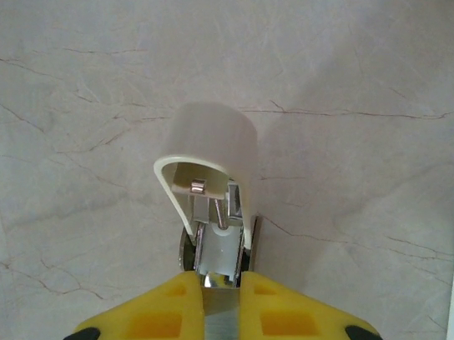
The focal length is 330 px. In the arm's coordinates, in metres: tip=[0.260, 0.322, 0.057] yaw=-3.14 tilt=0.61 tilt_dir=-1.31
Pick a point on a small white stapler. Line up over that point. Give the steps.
Small white stapler: at (209, 158)
Where the gripper would land: (218, 292)
Offset right in the image ≈ 0.004 m
Offset up in the image ≈ 0.033 m
Image right, in the arm's axes = (cos(yaw), sin(yaw)) = (cos(-3.14), sin(-3.14)) = (-1.000, -0.002)
Image up, in the arm's axes = (-sin(yaw), cos(yaw)) = (0.002, -1.000)
Move = offset right × image right + offset up × image up = 0.004 × (-1.000, -0.002) + 0.033 × (0.002, -1.000) = (-0.004, -0.033) m
Goal = tip + move = (0.260, 0.322) + (-0.004, -0.033) = (0.256, 0.289) m
Distance to move = √((-0.004)² + (-0.033)²) = 0.033 m
Lined up before moving (within 0.02 m)? 0.033 ≥ 0.02, so no
